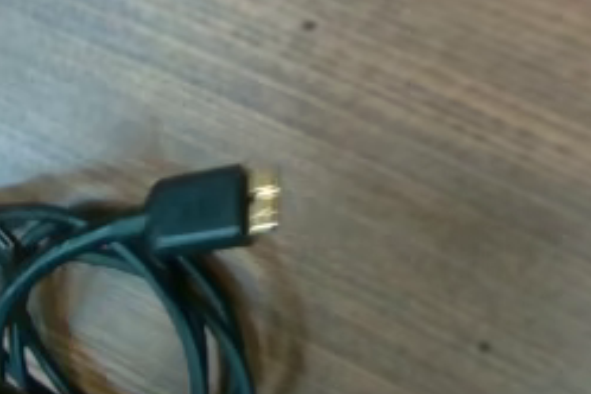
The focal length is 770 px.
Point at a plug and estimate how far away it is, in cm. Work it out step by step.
Position in the image: (207, 207)
Edge pixels: (146, 221), (279, 197)
Size in the image = √((279 − 146)² + (221 − 197)²) = 135 px
Actual size ≈ 4.1 cm
Depth = focal length × actual size ÷ size in the image = 770 × 4.1 ÷ 135 = 23.4 cm
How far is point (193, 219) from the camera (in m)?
0.229
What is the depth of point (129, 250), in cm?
24.5
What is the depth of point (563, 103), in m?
0.192
